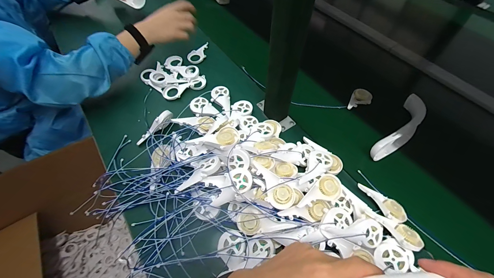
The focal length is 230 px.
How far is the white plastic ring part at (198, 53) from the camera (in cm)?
64.6
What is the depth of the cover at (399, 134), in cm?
49.2
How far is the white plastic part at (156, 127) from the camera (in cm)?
48.6
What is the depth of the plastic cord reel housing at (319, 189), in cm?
39.1
